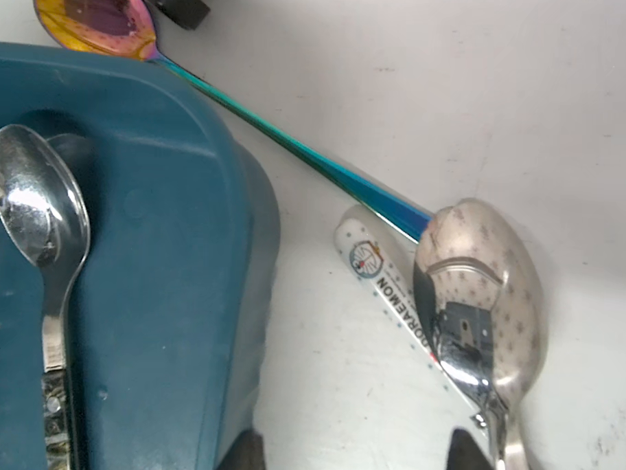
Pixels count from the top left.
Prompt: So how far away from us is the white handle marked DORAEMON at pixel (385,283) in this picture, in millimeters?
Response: Roughly 184 millimeters

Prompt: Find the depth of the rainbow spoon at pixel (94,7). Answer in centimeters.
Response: Roughly 20.0 centimeters

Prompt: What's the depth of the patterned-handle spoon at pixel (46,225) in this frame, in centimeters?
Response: Roughly 20.4 centimeters

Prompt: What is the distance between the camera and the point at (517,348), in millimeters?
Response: Roughly 171 millimeters

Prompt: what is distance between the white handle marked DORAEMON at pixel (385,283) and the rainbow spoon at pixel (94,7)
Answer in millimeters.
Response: Roughly 167 millimeters

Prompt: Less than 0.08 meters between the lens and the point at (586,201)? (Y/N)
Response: N

